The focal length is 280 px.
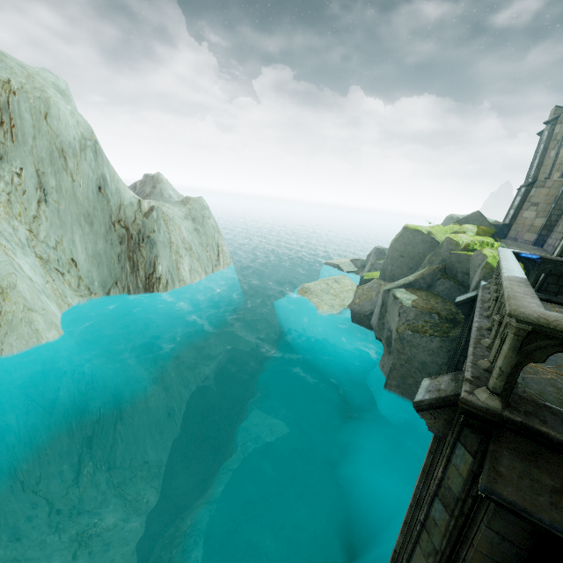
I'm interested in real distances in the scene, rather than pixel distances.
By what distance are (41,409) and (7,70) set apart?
18.0 meters

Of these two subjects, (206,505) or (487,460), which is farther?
(206,505)

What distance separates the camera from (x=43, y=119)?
1630 centimetres

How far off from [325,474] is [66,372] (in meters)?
13.1

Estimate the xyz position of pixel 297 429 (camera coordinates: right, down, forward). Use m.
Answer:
(0.86, 7.82, 14.84)

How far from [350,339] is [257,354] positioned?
41.3 feet

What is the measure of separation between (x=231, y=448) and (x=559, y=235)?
77.8ft

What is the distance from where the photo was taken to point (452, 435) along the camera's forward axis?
4316 millimetres

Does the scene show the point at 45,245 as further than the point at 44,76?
No

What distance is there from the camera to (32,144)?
52.3ft

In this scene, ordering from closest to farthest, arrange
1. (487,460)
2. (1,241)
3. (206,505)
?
(487,460), (206,505), (1,241)

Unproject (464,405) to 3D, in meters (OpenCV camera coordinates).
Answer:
(2.41, 1.63, 3.70)

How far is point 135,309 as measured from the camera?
19.8 m

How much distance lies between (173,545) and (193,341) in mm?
13571

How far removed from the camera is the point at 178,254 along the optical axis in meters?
22.0

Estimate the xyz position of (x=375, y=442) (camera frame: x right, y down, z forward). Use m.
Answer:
(4.16, 7.17, 12.50)

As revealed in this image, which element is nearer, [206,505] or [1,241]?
[206,505]

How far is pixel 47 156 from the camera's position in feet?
54.0

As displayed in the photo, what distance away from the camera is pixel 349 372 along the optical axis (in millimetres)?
17594

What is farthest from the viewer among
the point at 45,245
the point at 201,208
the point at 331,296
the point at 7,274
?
the point at 201,208

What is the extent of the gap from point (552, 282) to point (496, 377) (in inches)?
347

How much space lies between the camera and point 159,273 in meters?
20.7

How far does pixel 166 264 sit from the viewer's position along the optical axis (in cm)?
2100
